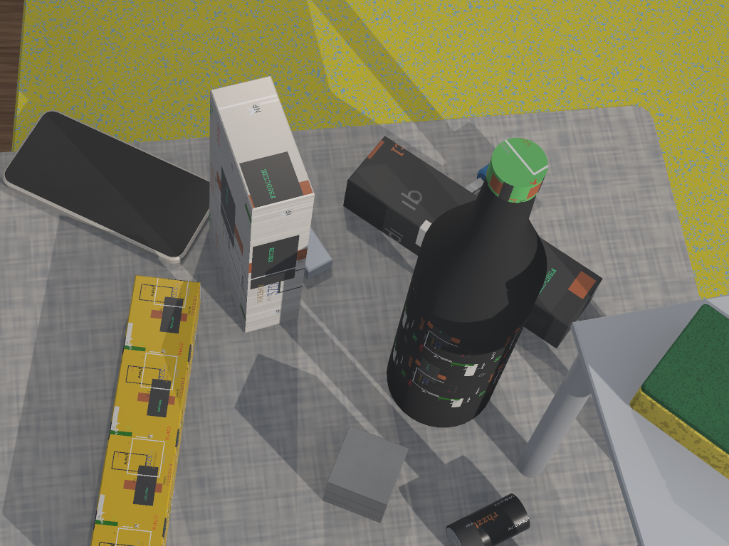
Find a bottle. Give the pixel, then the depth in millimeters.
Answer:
(470, 293), 870 millimeters

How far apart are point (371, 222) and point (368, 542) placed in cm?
23.9

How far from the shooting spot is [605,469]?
1.045 meters

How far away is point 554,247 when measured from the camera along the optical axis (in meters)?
1.071

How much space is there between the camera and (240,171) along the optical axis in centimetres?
91.0

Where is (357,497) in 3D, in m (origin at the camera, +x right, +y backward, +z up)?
(-0.004, -0.984, -0.146)

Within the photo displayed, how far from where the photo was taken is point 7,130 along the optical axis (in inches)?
73.24

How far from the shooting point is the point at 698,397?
803 mm

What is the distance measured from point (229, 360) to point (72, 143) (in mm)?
204

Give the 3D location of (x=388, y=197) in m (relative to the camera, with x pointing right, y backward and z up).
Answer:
(0.017, -1.076, 0.053)

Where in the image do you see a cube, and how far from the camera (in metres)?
(364, 473), 0.984 metres

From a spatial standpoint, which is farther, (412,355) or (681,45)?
(681,45)

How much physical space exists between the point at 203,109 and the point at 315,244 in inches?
5.72

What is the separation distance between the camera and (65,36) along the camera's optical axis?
3.800ft

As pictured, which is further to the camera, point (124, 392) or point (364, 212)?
point (364, 212)

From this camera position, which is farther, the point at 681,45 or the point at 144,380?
the point at 681,45

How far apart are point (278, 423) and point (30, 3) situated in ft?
1.284

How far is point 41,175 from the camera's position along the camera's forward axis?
1.094 m

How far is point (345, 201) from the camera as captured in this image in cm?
110.7
